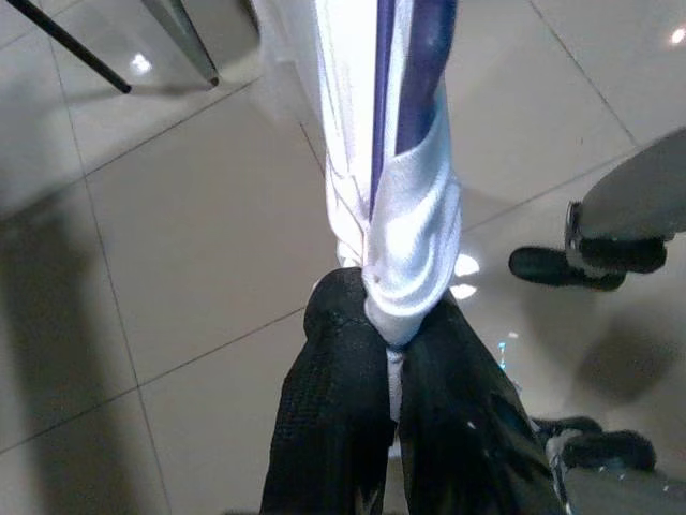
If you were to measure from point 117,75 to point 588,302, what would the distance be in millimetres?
1145

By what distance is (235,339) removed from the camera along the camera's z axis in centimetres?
89.0

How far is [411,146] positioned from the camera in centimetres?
6.1

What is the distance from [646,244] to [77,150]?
3.891 ft

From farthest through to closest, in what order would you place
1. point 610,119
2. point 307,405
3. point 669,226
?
1. point 610,119
2. point 669,226
3. point 307,405

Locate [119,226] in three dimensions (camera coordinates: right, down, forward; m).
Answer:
(-0.521, -0.079, 0.995)

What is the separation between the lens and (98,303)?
96.7 cm

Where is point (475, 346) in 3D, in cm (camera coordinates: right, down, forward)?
(1.9, 1.3, 6.4)

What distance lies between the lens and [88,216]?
1018mm

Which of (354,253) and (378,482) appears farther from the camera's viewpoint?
(354,253)

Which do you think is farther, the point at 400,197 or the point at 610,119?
the point at 610,119

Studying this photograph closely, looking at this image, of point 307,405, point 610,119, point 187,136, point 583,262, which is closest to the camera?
point 307,405

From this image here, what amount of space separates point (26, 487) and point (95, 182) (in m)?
0.68

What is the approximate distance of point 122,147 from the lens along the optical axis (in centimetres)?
104.2

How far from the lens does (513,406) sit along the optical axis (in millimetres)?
61

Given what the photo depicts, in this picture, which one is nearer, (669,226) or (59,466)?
(669,226)

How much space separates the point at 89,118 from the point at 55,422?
28.42 inches

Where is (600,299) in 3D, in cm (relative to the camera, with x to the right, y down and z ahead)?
(44.6, 6.7, 74.9)

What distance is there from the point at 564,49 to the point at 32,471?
4.626ft

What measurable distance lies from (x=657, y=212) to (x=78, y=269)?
108.4 cm

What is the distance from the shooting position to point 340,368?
0.06 meters

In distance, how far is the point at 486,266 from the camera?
2.609ft

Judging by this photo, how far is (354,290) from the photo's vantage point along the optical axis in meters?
0.07
